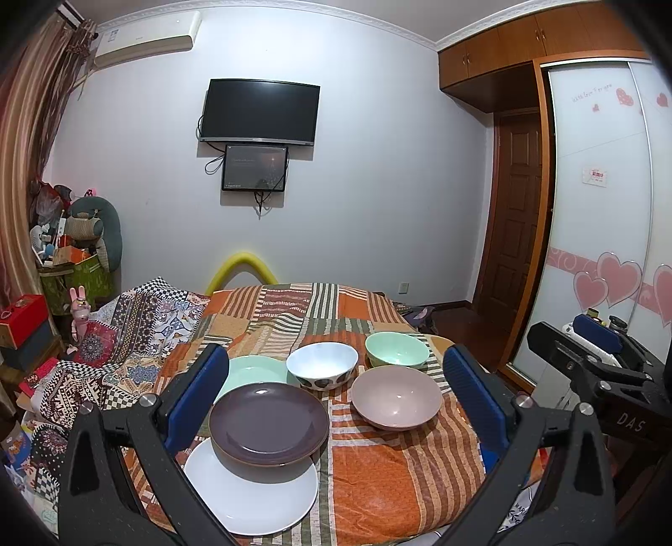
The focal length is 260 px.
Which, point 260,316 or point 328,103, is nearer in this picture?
point 260,316

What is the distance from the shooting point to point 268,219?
5.250ft

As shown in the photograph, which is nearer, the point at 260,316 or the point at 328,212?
the point at 260,316

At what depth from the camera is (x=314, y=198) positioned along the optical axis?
1659 mm

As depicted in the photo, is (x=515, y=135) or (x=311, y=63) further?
(x=515, y=135)

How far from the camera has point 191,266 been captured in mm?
1506

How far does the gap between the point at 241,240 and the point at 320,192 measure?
607 mm

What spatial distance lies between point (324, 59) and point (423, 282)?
1.973 metres

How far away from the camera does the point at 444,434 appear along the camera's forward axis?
0.332 meters

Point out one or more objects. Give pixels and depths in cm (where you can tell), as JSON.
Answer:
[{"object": "patchwork-covered table", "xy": [412, 475], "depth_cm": 27.8}, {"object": "mint bowl", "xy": [397, 349], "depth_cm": 57.8}, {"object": "pink bowl", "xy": [397, 397], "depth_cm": 42.9}, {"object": "dark purple plate", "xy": [269, 422], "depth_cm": 36.2}, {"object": "white plate", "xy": [252, 492]}, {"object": "patterned blanket", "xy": [105, 349]}]

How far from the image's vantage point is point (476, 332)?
1952mm

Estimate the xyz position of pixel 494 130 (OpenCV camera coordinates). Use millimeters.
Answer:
(1528, -1366, 1892)

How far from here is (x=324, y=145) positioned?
5.160 feet

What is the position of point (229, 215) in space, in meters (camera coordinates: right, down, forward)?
(-0.681, -0.355, 1.507)

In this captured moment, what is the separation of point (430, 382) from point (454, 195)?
6.612ft

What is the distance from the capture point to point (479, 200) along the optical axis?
7.052ft

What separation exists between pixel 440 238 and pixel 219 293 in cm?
181.8

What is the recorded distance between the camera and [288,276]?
1.756 m
